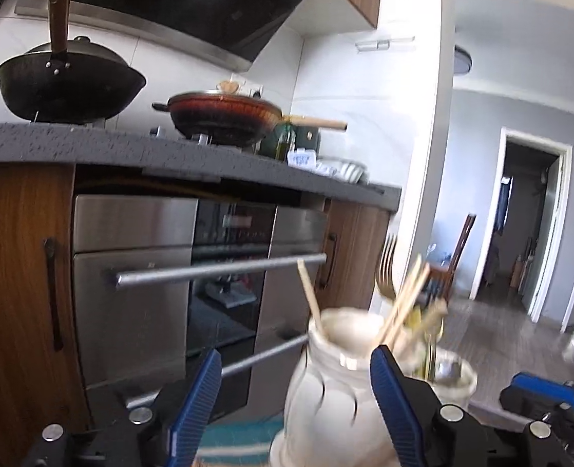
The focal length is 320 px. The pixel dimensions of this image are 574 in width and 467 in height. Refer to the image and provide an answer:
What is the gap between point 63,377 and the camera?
340 mm

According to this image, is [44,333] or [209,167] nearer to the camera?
[44,333]

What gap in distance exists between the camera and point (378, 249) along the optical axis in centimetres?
113.5

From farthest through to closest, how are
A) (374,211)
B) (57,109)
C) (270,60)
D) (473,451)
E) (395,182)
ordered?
(270,60) → (395,182) → (374,211) → (57,109) → (473,451)

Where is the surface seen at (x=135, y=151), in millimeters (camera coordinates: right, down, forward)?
(-192, -110, 365)

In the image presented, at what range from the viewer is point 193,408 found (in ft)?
0.268

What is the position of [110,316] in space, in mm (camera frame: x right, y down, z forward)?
(-260, 113, 401)

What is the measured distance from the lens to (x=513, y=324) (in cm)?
247.2

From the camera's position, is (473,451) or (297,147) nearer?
(473,451)

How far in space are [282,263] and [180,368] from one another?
285 mm

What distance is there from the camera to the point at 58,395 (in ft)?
1.085

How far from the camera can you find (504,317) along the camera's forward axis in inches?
104.58

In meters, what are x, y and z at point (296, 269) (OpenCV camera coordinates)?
(0.022, 0.086, 0.746)

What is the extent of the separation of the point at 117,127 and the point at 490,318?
3.238m

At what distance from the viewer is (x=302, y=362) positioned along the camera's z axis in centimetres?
21.1

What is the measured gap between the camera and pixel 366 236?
1026 mm

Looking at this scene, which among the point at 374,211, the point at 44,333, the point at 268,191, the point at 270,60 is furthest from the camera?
the point at 270,60

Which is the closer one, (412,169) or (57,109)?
(57,109)

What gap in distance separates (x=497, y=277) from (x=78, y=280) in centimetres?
533.9

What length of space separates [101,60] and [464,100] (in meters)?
3.879

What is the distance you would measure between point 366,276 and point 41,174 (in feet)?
3.345

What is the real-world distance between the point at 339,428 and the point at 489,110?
3992 millimetres

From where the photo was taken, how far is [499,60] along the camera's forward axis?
7.888 ft
